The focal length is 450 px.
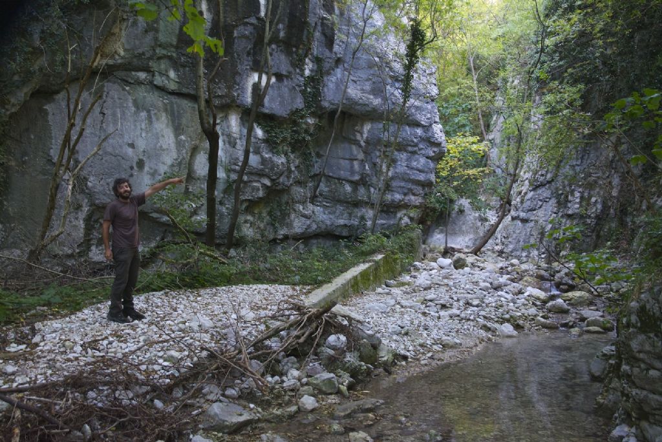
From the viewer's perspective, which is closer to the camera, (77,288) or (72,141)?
(77,288)

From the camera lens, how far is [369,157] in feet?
52.1

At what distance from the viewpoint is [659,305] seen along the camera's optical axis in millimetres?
3455

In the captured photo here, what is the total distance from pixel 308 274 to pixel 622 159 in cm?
543

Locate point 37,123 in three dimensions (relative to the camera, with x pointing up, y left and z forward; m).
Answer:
(1.99, 6.00, 9.14)

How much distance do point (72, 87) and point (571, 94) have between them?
13.9m

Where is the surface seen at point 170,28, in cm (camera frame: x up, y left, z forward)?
(437, 366, 1020)

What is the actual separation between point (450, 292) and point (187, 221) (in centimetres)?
605

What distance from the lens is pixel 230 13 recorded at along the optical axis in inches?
429

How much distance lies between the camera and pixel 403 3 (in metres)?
13.9

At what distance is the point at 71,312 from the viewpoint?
5.30 meters

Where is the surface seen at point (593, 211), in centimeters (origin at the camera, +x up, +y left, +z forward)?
(30, -807, 1376)

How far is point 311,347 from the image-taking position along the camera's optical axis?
524 cm

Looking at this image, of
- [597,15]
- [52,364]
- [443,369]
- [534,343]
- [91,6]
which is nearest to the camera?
[52,364]

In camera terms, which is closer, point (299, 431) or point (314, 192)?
point (299, 431)

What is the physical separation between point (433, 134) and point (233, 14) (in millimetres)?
8507

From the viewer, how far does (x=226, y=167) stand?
11359mm

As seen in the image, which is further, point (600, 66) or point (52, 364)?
point (600, 66)

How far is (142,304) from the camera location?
18.6 feet

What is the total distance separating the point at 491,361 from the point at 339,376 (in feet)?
8.37

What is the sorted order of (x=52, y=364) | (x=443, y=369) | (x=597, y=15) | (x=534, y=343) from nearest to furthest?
(x=52, y=364) → (x=443, y=369) → (x=534, y=343) → (x=597, y=15)

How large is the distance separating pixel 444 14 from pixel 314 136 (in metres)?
5.61

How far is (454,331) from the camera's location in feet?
24.9
